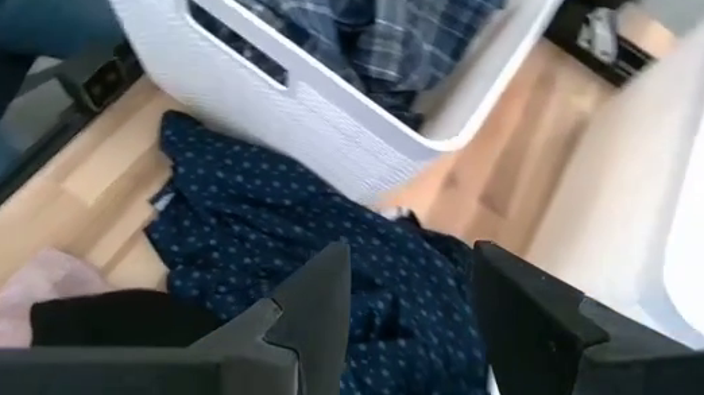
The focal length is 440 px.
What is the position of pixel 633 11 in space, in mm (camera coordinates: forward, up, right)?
(648, 287, 434)

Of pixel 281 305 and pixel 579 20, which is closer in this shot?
pixel 281 305

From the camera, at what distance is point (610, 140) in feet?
1.445

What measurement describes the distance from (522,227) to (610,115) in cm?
16.7

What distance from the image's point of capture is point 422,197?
18.24 inches

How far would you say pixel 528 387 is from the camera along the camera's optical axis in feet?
0.245

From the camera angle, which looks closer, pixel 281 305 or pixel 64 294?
pixel 281 305

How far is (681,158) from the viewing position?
0.962 ft

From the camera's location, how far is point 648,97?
1.364 ft

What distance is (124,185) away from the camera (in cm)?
39.4

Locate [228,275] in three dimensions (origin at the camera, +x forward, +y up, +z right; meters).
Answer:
(0.358, -0.063, -0.099)

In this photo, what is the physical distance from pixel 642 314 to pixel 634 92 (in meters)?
0.299

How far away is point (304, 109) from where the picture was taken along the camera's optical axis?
0.283m

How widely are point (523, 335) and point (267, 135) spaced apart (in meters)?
0.306

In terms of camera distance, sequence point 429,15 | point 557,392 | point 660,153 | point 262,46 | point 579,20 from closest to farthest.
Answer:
point 557,392
point 262,46
point 660,153
point 429,15
point 579,20

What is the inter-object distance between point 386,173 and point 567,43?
17.73 inches

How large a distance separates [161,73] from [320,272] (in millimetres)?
362

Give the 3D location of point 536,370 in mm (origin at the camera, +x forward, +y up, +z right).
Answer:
(71, -28, 30)

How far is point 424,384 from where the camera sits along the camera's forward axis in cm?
32.4

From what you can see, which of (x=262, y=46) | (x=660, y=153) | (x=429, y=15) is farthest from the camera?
(x=429, y=15)

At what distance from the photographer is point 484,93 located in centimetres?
25.7

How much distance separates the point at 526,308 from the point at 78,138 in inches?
16.96

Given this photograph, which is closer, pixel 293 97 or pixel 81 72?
pixel 293 97
